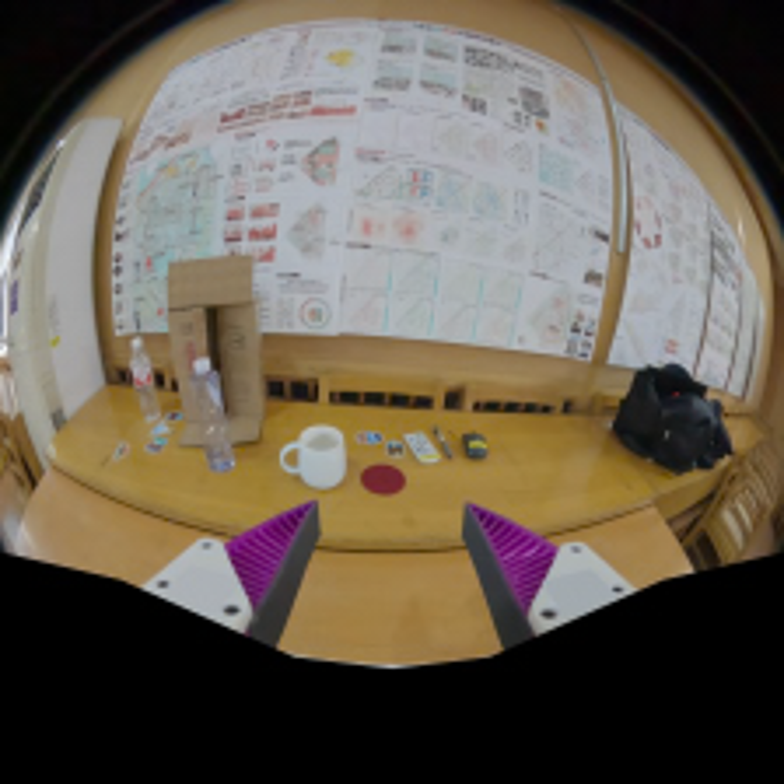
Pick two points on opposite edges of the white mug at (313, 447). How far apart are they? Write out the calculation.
Actual size ~ 10.6 cm
Edges: (313, 428), (313, 484)
Apparent size = 484 - 428 = 56 px
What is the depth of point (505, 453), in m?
0.720
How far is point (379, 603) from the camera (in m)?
0.386
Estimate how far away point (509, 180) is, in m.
0.634
